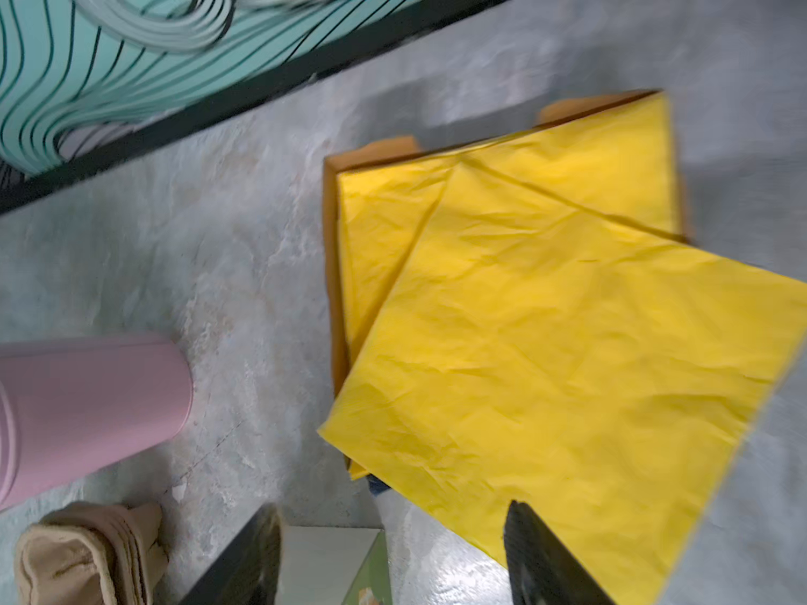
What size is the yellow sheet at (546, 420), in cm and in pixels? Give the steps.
True size ≈ 19.8 cm
Opposite edges: (490, 555), (628, 226)
Size in the image = √((628 − 490)² + (555 − 226)²) = 357 px
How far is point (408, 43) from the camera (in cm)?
29.2
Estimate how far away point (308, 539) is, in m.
0.298
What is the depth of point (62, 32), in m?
0.275
